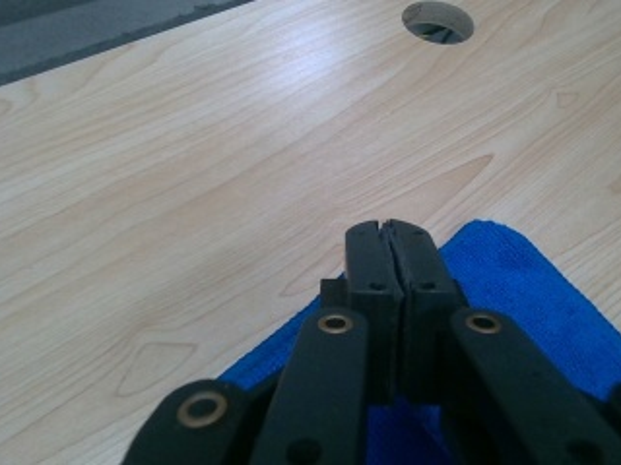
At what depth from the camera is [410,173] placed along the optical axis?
0.686 ft

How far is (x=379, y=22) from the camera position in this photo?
0.906 ft

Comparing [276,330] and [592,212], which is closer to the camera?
[276,330]

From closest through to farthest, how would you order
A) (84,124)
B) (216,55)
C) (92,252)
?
(92,252), (84,124), (216,55)

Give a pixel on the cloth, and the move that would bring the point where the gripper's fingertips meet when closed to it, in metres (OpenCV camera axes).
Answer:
(521, 281), offset (0.072, 0.015, 0.062)

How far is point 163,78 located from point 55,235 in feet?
0.351

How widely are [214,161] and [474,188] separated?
5.11 inches

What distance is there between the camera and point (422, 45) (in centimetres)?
26.4

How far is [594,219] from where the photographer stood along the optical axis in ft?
0.642

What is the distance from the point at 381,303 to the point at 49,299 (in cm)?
15.0

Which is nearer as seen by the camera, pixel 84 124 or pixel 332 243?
pixel 332 243

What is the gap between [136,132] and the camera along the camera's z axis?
221 millimetres

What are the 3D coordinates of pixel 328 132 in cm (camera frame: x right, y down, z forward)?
(1.0, -5.3, 22.3)

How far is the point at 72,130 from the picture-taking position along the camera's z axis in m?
0.220

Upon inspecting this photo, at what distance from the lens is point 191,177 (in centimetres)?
20.6

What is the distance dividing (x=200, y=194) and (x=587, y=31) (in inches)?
11.15

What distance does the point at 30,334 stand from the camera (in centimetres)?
16.6

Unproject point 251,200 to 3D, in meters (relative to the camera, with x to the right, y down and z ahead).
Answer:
(-0.027, -0.015, 0.199)
